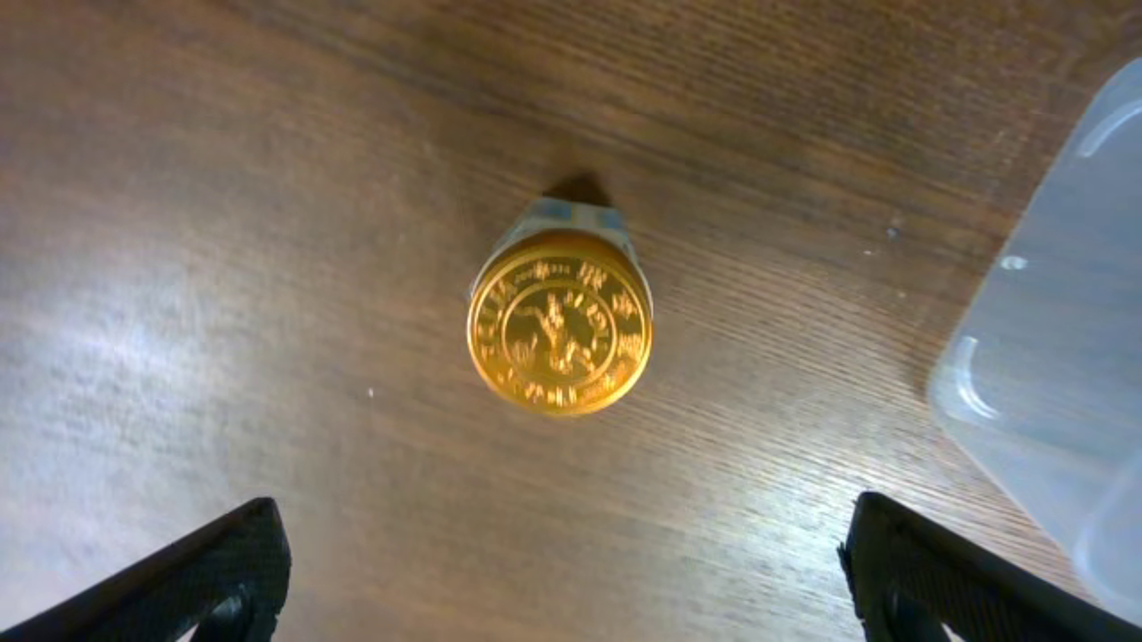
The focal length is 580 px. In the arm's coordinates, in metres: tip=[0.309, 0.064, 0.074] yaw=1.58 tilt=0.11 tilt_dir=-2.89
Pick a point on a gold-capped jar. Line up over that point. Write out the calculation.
Gold-capped jar: pixel (561, 329)
Going straight down, the gripper lands at: (573, 421)
Gap right in the image: about -0.003 m
Gap up in the image: about 0.022 m
Image right, in the arm's axes = (cos(yaw), sin(yaw)) = (cos(1.58), sin(1.58)) = (-0.009, 1.000)
Image up, in the arm's axes = (-sin(yaw), cos(yaw)) = (-1.000, -0.009)
Move = gap right * image right + gap up * image up = -0.003 * (-0.009, 1.000) + 0.022 * (-1.000, -0.009) = (-0.022, -0.003) m
New position = tip + move = (0.309, 0.064) + (-0.022, -0.003) = (0.287, 0.061) m
Distance to move = sqrt((-0.022)^2 + (-0.003)^2) = 0.022 m
Lined up already (within 0.02 m)? 0.022 >= 0.02, so no
